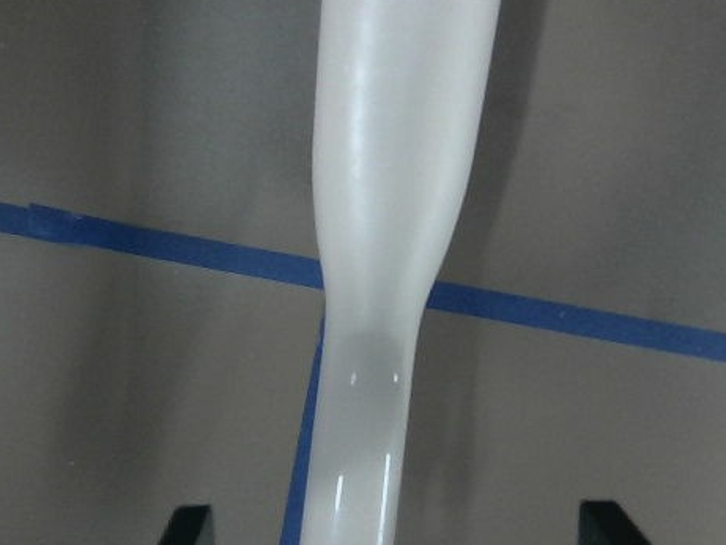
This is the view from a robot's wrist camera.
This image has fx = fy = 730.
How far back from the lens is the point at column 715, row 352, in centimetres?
24.0cm
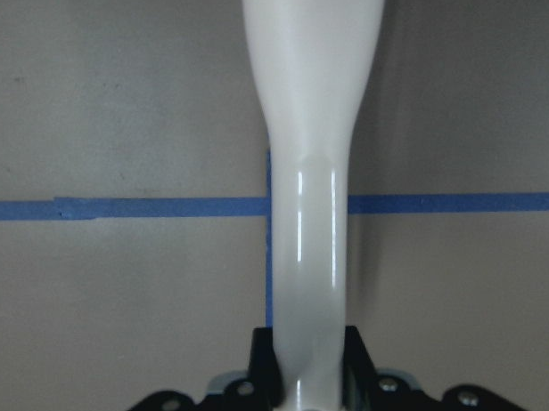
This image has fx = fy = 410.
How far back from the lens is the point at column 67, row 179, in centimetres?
18.5cm
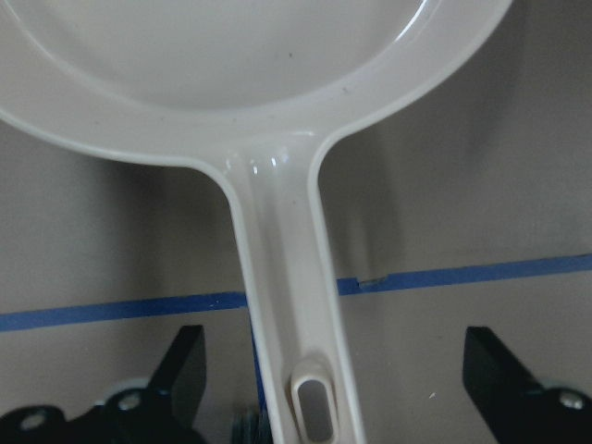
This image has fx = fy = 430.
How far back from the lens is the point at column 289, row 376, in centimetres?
17.3cm
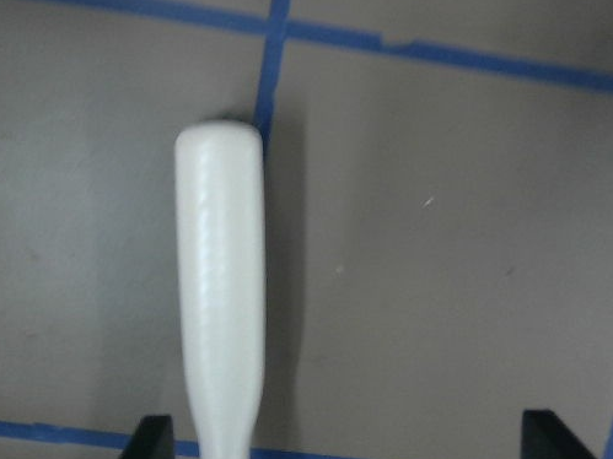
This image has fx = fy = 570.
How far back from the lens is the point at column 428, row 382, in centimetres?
33.3cm
